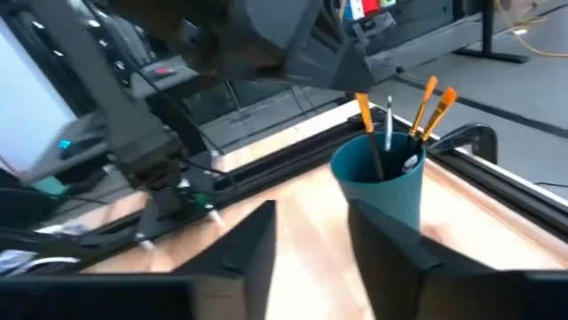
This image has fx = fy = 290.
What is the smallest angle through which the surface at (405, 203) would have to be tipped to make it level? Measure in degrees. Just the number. 81
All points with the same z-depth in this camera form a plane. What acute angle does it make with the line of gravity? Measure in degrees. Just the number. 29
